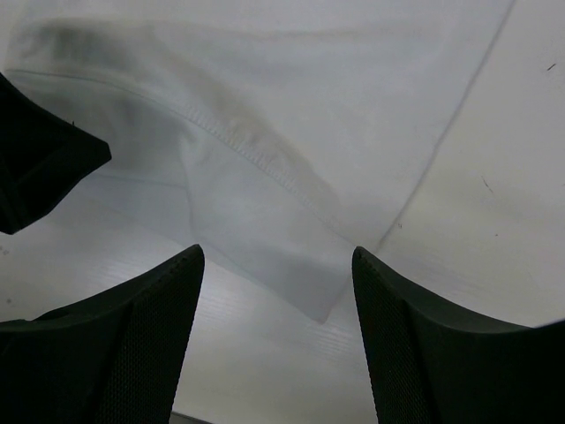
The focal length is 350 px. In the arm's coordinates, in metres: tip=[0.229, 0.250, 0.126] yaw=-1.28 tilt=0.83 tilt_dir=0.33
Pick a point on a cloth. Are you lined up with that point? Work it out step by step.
Cloth: at (271, 128)
Where the gripper would land if it went straight down: (290, 228)
Offset right in the image ≈ -0.015 m
Offset up in the image ≈ 0.075 m
Image right, in the arm's axes = (cos(yaw), sin(yaw)) = (cos(-1.28), sin(-1.28)) = (0.287, -0.958)
Image up, in the arm's axes = (-sin(yaw), cos(yaw)) = (0.958, 0.287)
Move = offset right * image right + offset up * image up = -0.015 * (0.287, -0.958) + 0.075 * (0.958, 0.287) = (0.068, 0.036) m
New position = tip + move = (0.229, 0.250) + (0.068, 0.036) = (0.297, 0.286) m
Distance to move = sqrt(0.068^2 + 0.036^2) = 0.077 m
Lined up (within 0.02 m)? 0.077 >= 0.02, so no
